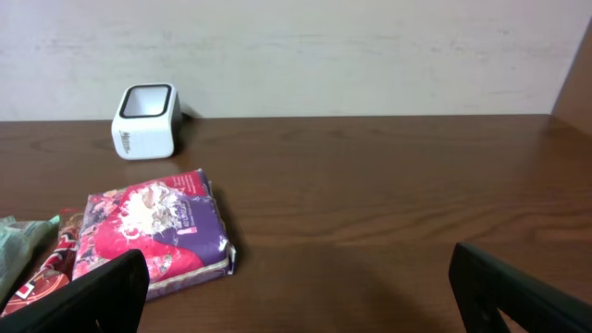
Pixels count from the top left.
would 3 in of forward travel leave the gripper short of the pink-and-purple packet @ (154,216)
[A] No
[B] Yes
B
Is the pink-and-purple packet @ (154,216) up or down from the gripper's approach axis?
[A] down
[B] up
A
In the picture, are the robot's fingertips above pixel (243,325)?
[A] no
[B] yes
B
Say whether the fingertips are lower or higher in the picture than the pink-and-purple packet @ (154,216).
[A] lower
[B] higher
A
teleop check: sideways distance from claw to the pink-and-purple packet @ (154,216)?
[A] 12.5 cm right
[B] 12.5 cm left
B
